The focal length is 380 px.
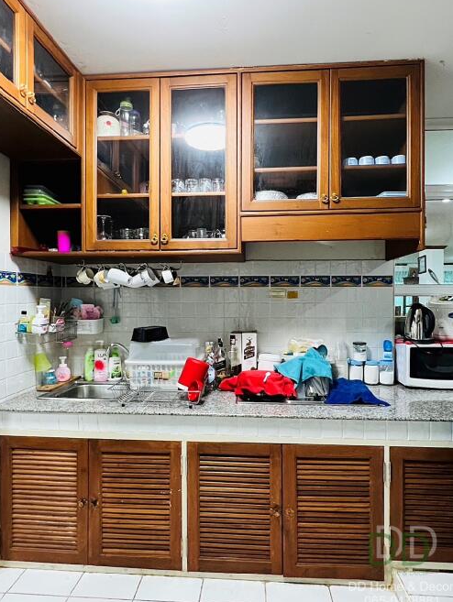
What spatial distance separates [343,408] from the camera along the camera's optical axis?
1776 millimetres

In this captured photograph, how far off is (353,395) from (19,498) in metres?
1.65

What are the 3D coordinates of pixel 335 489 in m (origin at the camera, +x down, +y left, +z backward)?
(0.83, -0.48, -1.68)

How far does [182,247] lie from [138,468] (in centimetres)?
107

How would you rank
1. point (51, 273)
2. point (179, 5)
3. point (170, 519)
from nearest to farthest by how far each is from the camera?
point (179, 5) < point (170, 519) < point (51, 273)

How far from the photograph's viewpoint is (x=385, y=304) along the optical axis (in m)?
2.28

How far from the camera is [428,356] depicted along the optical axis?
2.07 metres

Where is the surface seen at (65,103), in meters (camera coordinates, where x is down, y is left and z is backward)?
(-0.95, 0.77, -1.85)

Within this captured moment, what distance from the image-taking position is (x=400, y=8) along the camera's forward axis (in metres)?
1.47

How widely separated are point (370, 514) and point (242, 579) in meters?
0.64

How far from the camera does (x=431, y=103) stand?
2.14 m

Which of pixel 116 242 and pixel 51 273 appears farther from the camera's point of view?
pixel 51 273

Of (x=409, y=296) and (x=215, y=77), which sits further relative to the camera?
(x=409, y=296)

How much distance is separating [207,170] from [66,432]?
56.7 inches

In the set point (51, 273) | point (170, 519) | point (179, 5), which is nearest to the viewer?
point (179, 5)

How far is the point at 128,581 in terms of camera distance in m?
1.71

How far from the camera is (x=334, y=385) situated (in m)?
2.10

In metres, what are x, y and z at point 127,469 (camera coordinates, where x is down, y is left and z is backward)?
(0.78, 0.46, -1.77)

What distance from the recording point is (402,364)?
7.07 ft

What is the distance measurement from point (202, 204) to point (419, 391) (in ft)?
5.01

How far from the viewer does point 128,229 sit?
198 cm

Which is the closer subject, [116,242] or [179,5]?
[179,5]

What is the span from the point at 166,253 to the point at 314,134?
933 millimetres
